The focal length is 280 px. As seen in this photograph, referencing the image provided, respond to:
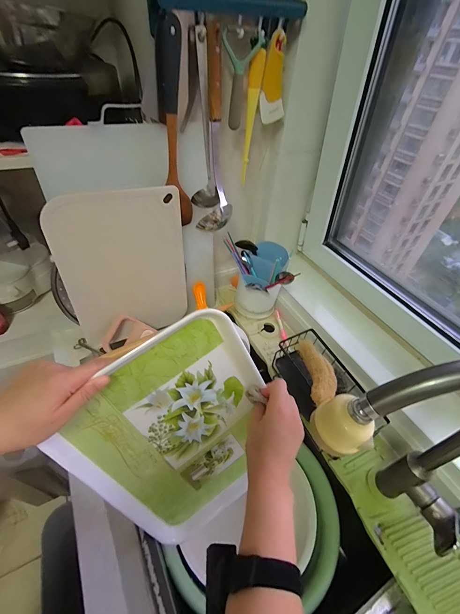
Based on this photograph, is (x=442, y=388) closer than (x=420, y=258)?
Yes

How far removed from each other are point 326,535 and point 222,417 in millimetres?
337

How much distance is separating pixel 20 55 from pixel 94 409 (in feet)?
1.747

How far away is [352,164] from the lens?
0.644 metres

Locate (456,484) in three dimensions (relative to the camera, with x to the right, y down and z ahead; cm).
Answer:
(38.8, 30.4, 48.4)

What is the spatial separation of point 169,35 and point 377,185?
0.530 m

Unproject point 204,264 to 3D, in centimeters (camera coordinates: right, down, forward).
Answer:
(-6.5, -11.0, 72.1)

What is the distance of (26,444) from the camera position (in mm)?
286

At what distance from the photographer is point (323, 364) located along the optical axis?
560mm

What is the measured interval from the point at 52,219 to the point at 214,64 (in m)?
0.380

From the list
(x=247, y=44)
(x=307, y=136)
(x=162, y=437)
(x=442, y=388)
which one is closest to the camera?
(x=442, y=388)

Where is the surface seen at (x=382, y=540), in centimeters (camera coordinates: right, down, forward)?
(24.6, 37.6, 45.4)

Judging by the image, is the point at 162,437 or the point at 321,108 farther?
the point at 321,108

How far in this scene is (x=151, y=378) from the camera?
0.369 m

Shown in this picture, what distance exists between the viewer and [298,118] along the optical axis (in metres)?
0.612

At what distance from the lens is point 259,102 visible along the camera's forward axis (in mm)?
549

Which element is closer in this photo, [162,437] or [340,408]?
[340,408]

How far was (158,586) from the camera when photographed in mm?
404

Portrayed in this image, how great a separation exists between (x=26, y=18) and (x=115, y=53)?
0.359 m

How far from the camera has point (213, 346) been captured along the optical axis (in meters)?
0.394

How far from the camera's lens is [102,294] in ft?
2.242

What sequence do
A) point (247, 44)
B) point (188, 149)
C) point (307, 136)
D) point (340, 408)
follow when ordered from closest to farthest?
point (340, 408), point (247, 44), point (188, 149), point (307, 136)

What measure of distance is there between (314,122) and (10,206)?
734 mm
